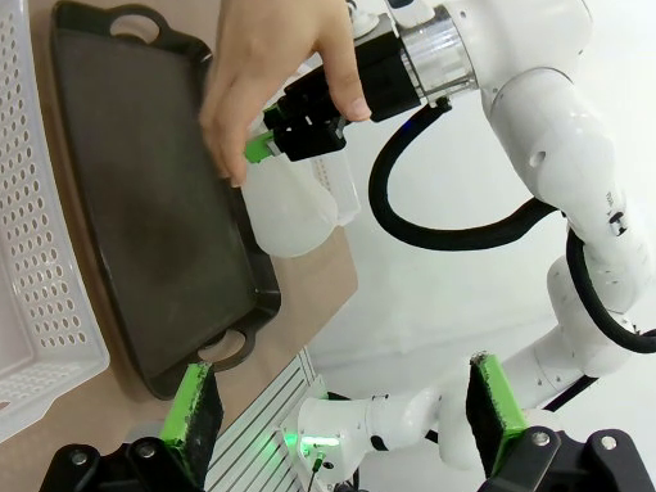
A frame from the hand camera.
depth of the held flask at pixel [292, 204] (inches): 18.5
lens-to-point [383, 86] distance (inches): 14.8
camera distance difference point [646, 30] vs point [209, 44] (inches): 29.7
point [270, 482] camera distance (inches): 31.8
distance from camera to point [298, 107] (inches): 14.9
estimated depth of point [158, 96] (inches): 19.8
